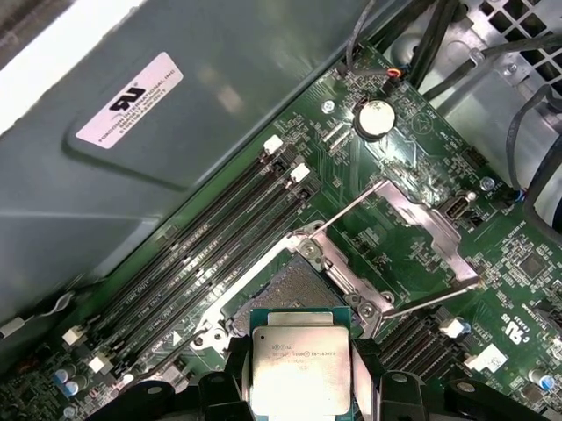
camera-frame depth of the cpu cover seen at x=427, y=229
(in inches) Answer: Approx. 7.8 inches
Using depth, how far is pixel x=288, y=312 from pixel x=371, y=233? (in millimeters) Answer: Approx. 75 millimeters
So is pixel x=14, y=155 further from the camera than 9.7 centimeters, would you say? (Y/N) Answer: N
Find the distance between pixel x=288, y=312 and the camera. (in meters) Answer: Approx. 0.151 meters
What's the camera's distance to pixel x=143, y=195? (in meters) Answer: Approx. 0.149 meters
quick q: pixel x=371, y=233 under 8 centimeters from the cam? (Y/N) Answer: N
